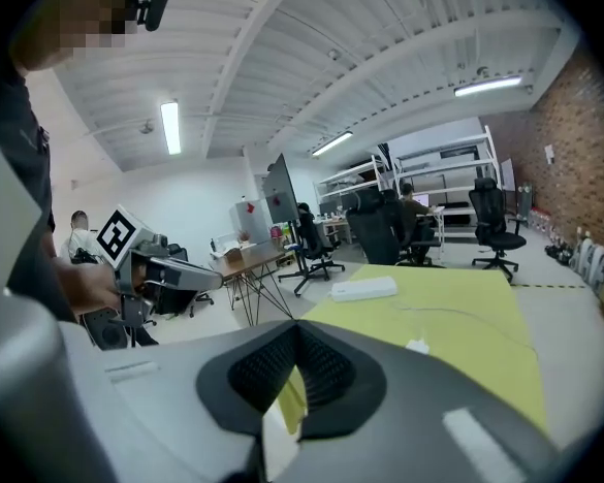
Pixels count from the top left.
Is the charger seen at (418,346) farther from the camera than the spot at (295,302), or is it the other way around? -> the spot at (295,302)
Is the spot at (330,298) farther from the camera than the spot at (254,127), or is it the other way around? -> the spot at (254,127)
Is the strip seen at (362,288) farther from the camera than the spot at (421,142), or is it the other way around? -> the spot at (421,142)
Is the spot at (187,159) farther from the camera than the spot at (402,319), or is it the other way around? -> the spot at (187,159)
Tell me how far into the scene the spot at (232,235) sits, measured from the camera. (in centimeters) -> ~224cm
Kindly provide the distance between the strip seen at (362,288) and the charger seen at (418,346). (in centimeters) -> ~26cm
